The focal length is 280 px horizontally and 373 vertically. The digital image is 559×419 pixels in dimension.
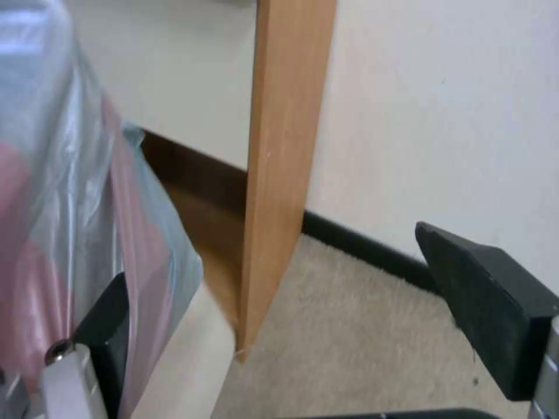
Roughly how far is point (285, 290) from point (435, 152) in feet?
1.273

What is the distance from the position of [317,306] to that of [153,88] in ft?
1.410

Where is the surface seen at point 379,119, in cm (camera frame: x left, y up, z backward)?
(-21.3, 14.6, -61.3)

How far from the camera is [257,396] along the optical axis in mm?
462

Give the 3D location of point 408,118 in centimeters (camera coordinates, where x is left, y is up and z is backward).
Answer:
(-26.6, 14.3, -59.1)

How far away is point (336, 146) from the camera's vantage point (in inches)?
26.52

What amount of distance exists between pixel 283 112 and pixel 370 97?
0.285m

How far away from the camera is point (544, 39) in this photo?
46.6 centimetres

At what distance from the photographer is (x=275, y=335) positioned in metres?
0.539

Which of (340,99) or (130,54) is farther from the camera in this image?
(340,99)

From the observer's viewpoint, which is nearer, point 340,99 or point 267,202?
point 267,202

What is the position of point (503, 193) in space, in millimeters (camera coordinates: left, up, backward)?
(-461, 25, -581)

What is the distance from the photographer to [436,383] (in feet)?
1.739

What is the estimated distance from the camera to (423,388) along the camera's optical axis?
521mm

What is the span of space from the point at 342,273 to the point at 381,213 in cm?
15.2

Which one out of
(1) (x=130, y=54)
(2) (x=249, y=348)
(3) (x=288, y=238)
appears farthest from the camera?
(3) (x=288, y=238)

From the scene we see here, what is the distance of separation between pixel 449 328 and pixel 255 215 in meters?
0.502

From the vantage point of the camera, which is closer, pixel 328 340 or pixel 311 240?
pixel 328 340

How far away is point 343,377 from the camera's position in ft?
1.660

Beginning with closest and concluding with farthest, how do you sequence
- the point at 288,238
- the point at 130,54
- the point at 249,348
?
the point at 130,54
the point at 249,348
the point at 288,238

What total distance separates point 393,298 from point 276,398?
13.01 inches

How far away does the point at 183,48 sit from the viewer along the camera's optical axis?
0.332m

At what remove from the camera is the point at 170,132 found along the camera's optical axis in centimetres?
39.2
